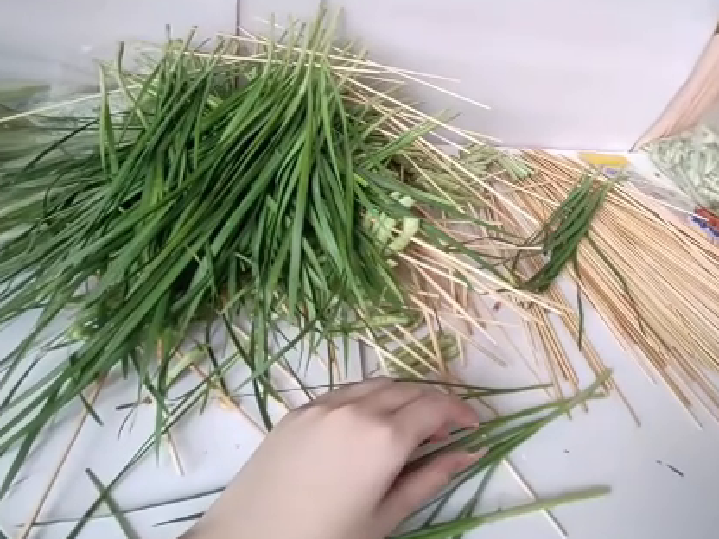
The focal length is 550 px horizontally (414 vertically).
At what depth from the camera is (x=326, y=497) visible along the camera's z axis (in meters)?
0.272

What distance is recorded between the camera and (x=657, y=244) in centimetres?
53.1

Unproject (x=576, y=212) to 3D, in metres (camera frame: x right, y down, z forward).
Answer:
(0.231, -0.077, 0.555)

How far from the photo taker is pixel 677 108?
2.075 ft

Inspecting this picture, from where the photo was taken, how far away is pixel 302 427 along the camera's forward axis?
0.297 metres

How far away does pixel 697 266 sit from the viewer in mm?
514

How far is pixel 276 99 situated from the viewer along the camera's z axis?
429 mm

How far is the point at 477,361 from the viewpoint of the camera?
1.392 feet

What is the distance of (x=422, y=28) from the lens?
515mm

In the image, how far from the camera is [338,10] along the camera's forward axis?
0.478 metres

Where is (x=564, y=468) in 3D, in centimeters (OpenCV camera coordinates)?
(13.4, 16.4, 38.2)

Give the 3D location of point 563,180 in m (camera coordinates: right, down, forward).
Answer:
(0.235, -0.133, 0.598)
